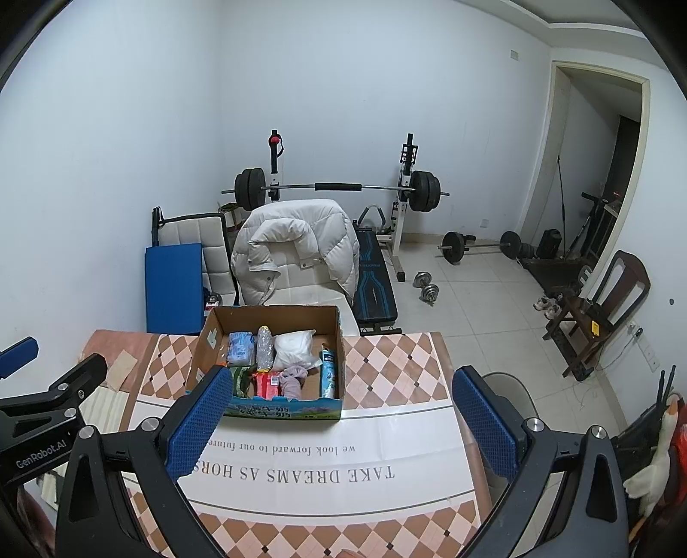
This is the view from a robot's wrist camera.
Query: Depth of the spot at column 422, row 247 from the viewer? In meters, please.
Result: 2.53 metres
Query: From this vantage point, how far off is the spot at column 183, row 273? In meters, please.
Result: 1.07 metres
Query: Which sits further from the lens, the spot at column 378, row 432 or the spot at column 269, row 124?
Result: the spot at column 269, row 124
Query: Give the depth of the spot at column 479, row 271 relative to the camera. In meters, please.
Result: 2.29 metres
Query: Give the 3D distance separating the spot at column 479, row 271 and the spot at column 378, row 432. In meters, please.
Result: 2.21 metres
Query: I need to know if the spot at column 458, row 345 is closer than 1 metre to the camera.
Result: no
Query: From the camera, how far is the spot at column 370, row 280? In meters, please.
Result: 1.87 metres
